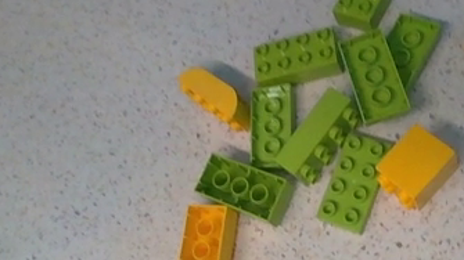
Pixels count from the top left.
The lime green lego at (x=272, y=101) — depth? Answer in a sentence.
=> The scene depth at the lime green lego at (x=272, y=101) is 0.41 m.
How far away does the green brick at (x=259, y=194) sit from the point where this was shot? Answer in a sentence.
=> The range from the camera to the green brick at (x=259, y=194) is 0.38 m.
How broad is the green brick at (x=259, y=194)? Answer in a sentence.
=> The real width of the green brick at (x=259, y=194) is roughly 0.03 m.
